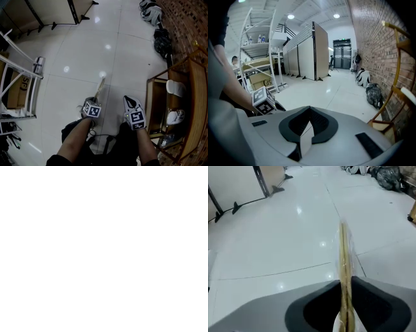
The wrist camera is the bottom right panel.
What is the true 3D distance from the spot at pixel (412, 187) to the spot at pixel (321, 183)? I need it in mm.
1003 mm
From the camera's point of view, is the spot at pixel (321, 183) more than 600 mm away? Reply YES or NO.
YES
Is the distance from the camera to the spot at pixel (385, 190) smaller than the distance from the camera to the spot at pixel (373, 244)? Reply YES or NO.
NO
